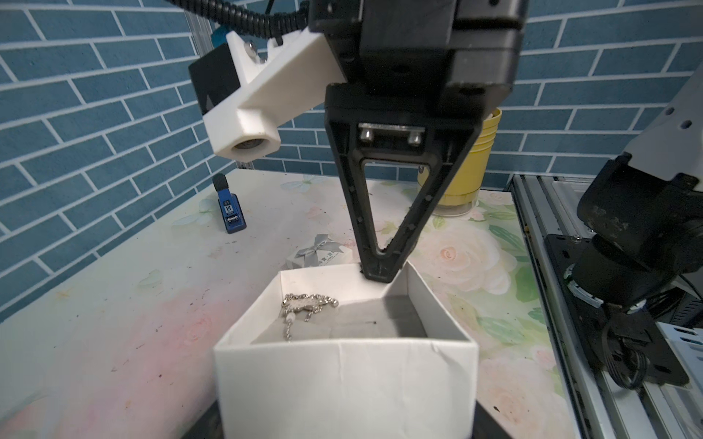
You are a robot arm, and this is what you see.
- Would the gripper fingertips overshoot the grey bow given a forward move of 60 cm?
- yes
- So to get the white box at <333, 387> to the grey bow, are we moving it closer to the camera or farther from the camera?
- farther
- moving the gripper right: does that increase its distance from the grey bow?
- yes
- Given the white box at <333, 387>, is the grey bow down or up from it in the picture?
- up
